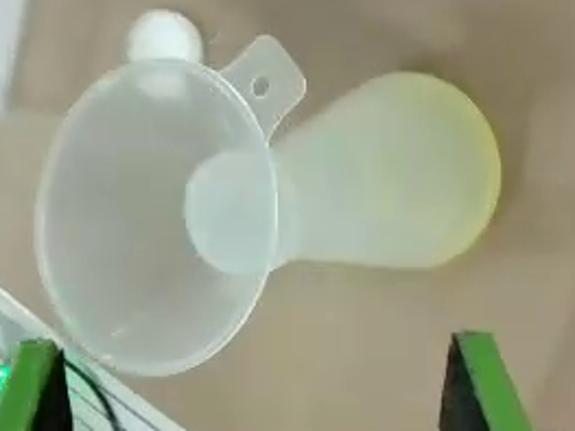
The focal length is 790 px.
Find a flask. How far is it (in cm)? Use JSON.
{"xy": [396, 173], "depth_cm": 42.3}
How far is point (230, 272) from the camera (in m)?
0.293
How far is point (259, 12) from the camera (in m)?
0.478
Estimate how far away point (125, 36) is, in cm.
54.6
